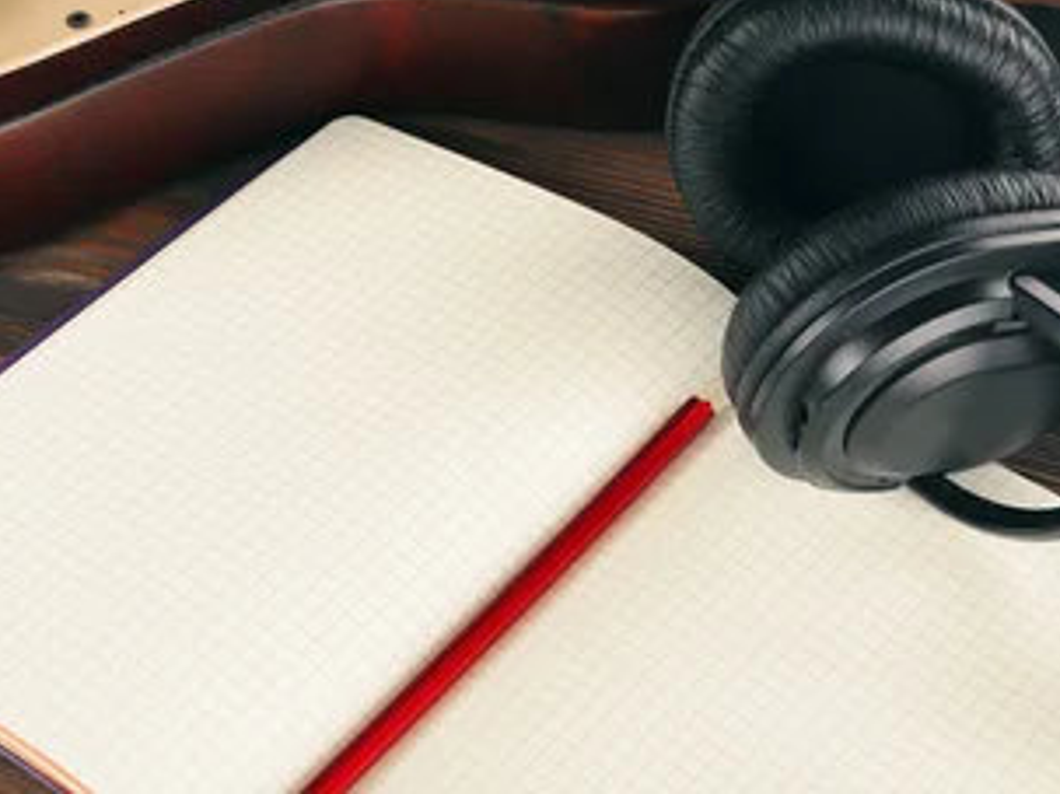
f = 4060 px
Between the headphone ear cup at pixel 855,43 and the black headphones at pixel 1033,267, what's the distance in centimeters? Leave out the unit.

7.6

